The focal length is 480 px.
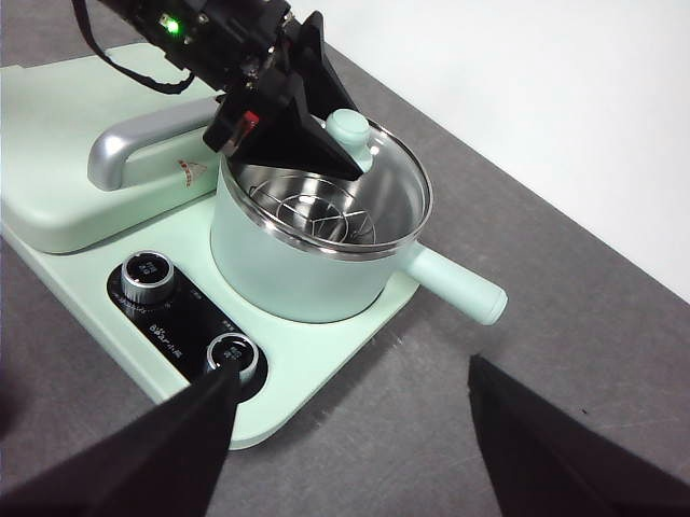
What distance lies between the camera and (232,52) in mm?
269

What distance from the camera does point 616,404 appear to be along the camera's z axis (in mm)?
495

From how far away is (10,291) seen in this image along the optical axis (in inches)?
14.55

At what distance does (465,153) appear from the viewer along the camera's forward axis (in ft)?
2.346

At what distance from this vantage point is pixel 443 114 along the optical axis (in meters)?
0.746

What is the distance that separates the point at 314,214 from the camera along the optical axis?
15.73 inches

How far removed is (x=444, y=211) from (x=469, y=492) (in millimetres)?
331

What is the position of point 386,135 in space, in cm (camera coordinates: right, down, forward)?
(2.6, -9.6, 38.2)

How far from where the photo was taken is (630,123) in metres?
0.610

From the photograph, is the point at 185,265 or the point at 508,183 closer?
the point at 185,265

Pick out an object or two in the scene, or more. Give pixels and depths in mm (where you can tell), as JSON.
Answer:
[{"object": "mint-green small steamer", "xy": [292, 259], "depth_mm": 315}, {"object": "glass lid", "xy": [383, 179]}]

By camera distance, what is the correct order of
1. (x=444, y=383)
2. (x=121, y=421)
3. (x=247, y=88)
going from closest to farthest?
(x=247, y=88) → (x=121, y=421) → (x=444, y=383)

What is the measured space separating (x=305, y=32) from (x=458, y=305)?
0.724 ft

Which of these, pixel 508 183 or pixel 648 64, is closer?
pixel 648 64

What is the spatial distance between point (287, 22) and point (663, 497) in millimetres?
310

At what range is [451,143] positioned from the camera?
71.8cm

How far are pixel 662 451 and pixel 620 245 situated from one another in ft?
0.976

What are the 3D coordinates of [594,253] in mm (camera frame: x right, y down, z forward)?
(324, -4, 656)
